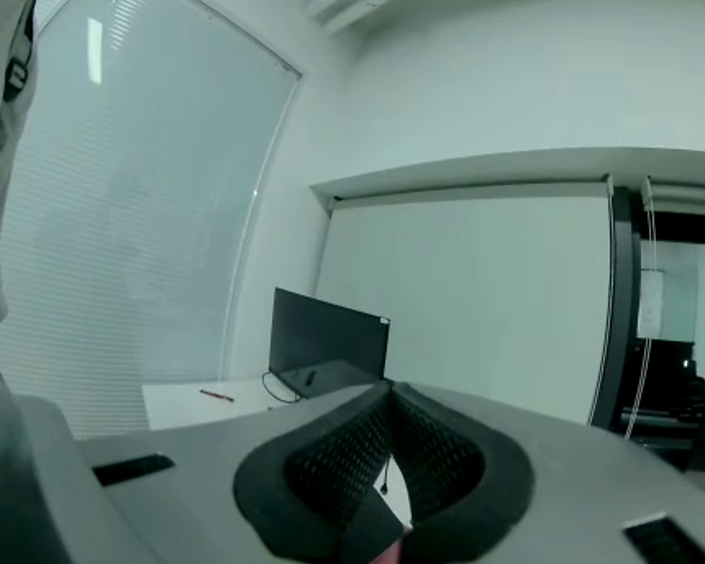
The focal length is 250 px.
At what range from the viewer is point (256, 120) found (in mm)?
1104

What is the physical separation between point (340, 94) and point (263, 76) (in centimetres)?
54.1

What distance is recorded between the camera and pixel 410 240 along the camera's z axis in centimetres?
104.6

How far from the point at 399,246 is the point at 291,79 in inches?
45.94

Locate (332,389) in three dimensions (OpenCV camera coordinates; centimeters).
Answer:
(-6.9, 34.1, 76.8)

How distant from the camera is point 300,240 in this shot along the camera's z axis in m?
1.386

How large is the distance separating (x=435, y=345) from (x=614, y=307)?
2.112ft

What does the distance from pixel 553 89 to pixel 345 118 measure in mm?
1097

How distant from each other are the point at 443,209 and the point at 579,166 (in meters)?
0.546

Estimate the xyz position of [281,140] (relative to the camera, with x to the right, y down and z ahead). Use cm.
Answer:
(-40.2, -74.9, 120.0)

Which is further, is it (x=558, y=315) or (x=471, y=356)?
(x=471, y=356)

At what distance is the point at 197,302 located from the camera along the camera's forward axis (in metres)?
1.067

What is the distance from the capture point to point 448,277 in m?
0.911

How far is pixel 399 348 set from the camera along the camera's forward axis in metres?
1.023

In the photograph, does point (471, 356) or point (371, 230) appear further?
point (371, 230)

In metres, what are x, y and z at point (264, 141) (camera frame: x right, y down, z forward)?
(-0.476, -0.716, 1.158)

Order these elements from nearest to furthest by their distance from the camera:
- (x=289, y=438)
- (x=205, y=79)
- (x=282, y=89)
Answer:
(x=289, y=438)
(x=205, y=79)
(x=282, y=89)

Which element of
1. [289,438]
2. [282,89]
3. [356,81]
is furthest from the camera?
[356,81]

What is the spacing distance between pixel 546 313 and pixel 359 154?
1064mm

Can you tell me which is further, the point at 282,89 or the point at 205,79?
the point at 282,89

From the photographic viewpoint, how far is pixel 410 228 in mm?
1053

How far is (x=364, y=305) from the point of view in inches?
46.18

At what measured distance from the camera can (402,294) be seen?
104.3 cm
